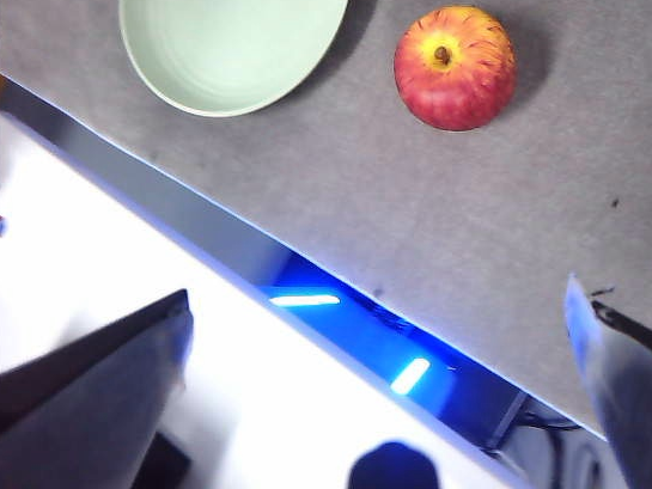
Question: What's the apple's width?
A) 4.4 in B) 2.8 in
Answer: B

Question: What depth does the camera see the apple at?
A) 12.0 in B) 7.9 in
Answer: A

Question: camera to the plate distance pls
A) 10.5 in B) 26.0 in C) 40.7 in D) 16.5 in
Answer: D

Question: Distance between the apple seen at (454, 66) and the plate seen at (235, 5) please
A) 4.2 in B) 8.2 in
Answer: B

